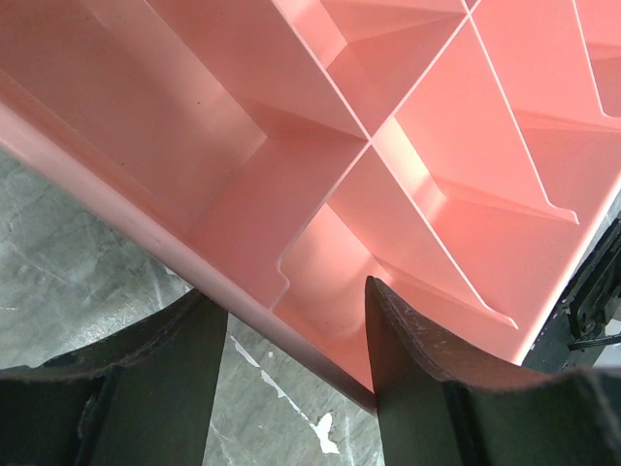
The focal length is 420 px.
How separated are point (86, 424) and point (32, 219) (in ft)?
0.36

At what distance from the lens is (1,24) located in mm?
124

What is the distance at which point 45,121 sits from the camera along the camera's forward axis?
13.2 centimetres

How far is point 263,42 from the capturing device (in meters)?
0.12

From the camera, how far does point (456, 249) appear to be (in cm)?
20.6

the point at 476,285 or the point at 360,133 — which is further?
the point at 476,285

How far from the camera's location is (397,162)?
0.21 meters

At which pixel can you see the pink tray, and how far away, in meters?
(447, 146), 0.199 meters

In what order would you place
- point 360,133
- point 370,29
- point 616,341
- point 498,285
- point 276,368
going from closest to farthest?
point 360,133 → point 370,29 → point 498,285 → point 276,368 → point 616,341

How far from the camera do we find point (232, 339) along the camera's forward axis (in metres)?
0.19

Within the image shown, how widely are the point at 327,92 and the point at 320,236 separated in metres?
0.08

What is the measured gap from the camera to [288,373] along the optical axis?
216 mm

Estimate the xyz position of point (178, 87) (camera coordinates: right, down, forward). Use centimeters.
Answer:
(-4.8, -5.2, 15.1)

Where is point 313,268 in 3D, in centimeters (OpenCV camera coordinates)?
(0.2, 1.6, 19.3)

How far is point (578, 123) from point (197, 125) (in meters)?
0.18

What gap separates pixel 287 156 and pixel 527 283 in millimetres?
117

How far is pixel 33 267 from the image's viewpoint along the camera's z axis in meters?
0.14

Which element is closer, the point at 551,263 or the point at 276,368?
the point at 551,263
